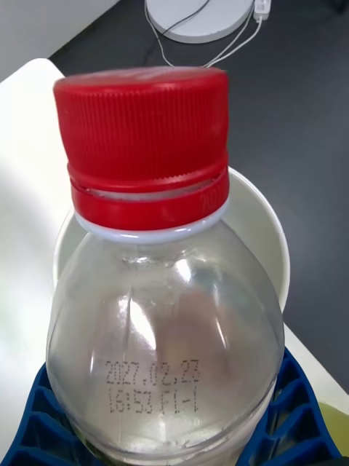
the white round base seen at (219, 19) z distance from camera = 144.9 centimeters
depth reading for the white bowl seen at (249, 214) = 28.8 centimeters
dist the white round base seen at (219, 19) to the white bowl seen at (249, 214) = 159.9 centimeters
